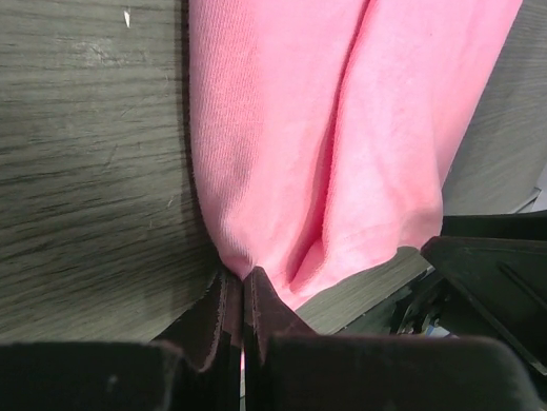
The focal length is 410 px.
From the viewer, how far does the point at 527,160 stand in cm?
45.4

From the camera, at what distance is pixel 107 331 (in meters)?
0.120

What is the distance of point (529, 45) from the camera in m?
0.291

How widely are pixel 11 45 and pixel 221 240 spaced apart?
78 mm

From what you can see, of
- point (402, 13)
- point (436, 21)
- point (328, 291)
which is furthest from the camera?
point (328, 291)

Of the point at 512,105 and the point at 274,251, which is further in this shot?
the point at 512,105

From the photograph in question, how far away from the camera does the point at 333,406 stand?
3.1 cm

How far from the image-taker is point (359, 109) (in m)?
0.157

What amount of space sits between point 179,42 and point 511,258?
193mm

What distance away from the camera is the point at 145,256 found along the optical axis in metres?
0.119

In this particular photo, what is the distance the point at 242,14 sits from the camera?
106 mm

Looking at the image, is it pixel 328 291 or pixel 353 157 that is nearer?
pixel 353 157

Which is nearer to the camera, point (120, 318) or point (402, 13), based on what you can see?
point (120, 318)

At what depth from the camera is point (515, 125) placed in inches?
14.18

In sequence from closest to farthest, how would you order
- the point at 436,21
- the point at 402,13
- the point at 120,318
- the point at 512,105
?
the point at 120,318 < the point at 402,13 < the point at 436,21 < the point at 512,105

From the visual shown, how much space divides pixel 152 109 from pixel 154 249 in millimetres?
42

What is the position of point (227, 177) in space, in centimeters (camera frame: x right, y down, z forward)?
(-1.4, -0.8, 12.3)

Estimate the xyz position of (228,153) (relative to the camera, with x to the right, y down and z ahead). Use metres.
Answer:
(-0.013, -0.015, 0.120)

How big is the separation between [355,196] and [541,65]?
255 mm

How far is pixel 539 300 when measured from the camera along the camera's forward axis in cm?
20.8

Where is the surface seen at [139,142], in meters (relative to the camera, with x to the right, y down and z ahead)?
(-0.034, -0.016, 0.102)

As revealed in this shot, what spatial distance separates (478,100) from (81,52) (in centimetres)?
22.5

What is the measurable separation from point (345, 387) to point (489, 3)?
227 millimetres
